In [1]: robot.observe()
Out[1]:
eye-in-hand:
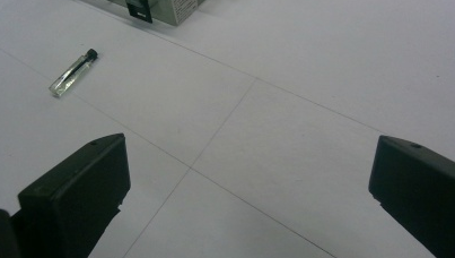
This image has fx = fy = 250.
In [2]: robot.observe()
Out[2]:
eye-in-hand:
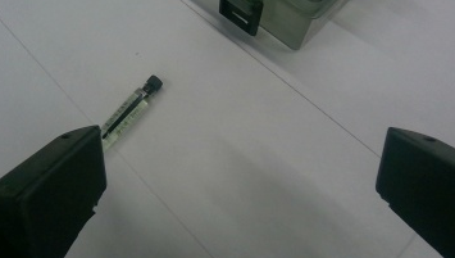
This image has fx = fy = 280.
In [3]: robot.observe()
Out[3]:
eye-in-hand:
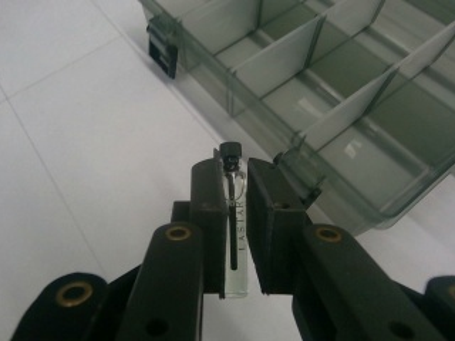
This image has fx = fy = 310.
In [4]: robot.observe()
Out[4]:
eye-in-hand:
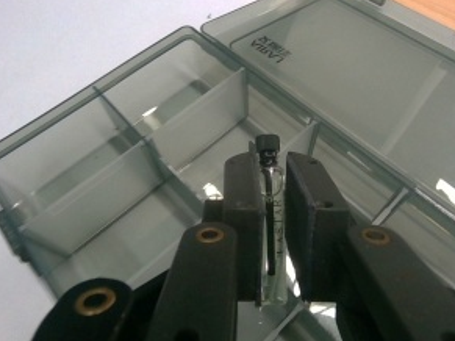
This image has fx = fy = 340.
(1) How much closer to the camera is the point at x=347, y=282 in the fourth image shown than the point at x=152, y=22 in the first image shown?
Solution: 176 mm
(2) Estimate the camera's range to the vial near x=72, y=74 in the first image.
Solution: 215 mm
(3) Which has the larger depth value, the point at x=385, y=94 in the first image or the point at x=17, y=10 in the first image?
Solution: the point at x=17, y=10 in the first image
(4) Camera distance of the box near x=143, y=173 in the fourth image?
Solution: 172 mm
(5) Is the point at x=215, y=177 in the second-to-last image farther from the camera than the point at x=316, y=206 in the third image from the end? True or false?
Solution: false
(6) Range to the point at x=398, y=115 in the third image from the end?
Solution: 152 mm
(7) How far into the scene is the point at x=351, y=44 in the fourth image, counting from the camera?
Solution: 231 mm
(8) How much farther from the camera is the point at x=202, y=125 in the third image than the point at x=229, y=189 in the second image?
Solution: 50 mm
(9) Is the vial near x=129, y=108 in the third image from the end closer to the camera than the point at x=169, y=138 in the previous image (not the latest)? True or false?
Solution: true
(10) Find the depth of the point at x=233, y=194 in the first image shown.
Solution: 160 mm
